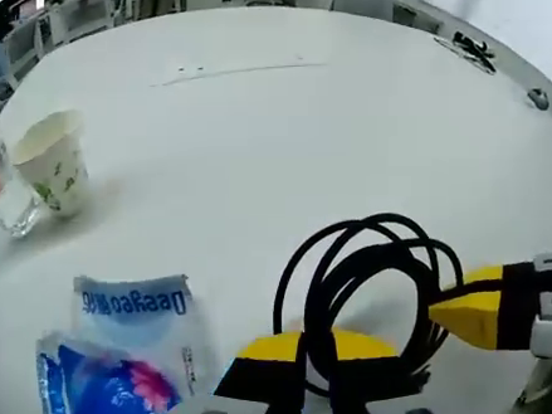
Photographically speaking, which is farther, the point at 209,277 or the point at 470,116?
the point at 470,116

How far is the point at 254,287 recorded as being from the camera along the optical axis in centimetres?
18.9

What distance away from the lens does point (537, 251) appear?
8.96 inches

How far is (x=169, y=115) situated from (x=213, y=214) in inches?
6.67

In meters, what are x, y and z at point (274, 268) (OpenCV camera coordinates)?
(-0.002, 0.047, 0.199)

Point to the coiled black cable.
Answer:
[365,286]

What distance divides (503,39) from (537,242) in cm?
240.4

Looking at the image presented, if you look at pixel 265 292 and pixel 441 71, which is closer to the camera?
pixel 265 292

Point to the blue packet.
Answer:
(113, 361)

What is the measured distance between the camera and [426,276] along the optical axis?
0.448ft

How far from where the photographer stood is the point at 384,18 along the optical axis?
4.375 feet

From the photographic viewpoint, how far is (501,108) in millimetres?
537

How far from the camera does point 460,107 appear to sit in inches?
17.60

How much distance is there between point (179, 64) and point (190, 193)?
1.011 feet

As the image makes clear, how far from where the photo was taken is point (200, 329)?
0.544 feet

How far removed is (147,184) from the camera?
9.34 inches

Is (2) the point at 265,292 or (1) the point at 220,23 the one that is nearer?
(2) the point at 265,292

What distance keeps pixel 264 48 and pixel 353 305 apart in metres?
0.500

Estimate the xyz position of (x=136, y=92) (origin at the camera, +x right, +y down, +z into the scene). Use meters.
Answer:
(-0.219, -0.172, 0.341)
